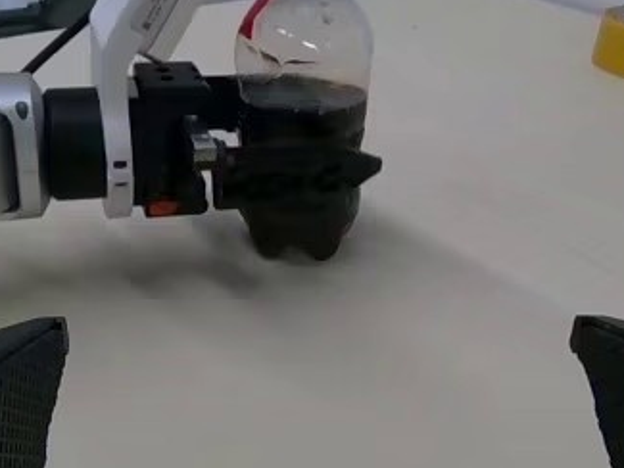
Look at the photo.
> How far from the point at x=354, y=275 is the point at x=400, y=447? (in inches)
4.5 inches.
> How far does the point at x=279, y=146 lie from the point of view of this shot? (in inches)
13.1 inches.
> What is the depth value of the point at x=400, y=447? (in inches)
11.2 inches.
> What distance is the point at x=338, y=296 from the camera at? (in inches)
14.3 inches.
> Quick one: depth of the point at x=354, y=275? (in inches)
15.0 inches.
> Give the depth of the point at x=344, y=181 relative to the camera. (in inches)
13.9 inches.
> Range to the point at x=471, y=227? (in inches)
17.0 inches.
